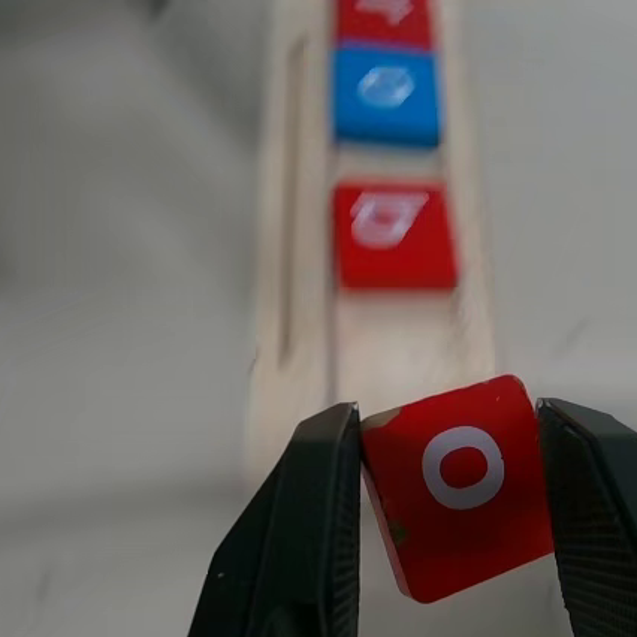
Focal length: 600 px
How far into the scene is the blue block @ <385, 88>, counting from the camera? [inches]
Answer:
6.6 inches
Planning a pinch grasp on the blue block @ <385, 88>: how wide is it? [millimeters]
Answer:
30 millimeters
